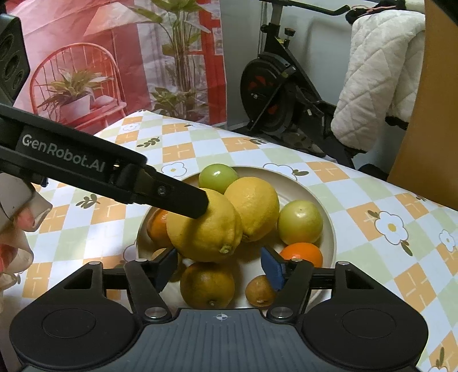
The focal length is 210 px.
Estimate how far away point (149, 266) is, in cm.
9.5
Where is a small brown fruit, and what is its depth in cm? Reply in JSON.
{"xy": [259, 290], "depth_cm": 15.3}
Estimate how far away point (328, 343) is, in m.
0.039
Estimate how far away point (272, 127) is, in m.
1.175
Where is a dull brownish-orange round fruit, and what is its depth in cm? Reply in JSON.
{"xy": [207, 286], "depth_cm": 13.4}
